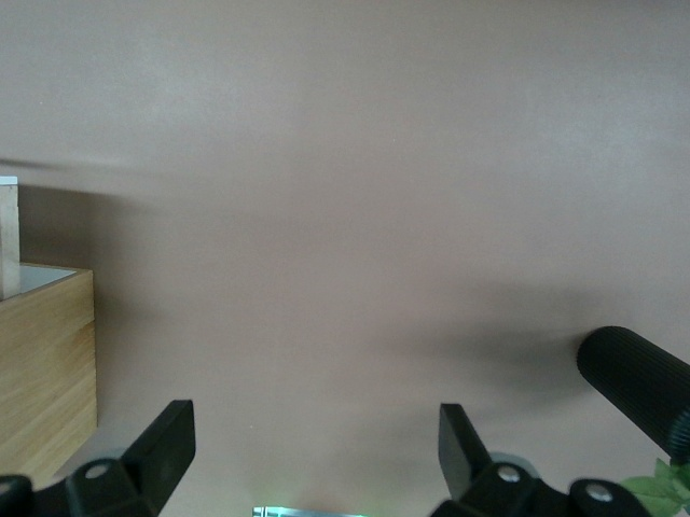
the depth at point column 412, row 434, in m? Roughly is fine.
I'd say 0.64 m.
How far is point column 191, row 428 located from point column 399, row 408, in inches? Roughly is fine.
Just about 20 in.
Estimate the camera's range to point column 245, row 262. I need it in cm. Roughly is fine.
Depth: 58 cm.
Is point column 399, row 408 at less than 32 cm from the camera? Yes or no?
no
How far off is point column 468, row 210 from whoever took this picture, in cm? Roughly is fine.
The camera is 56 cm from point column 468, row 210.
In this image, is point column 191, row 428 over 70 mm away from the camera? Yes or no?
yes
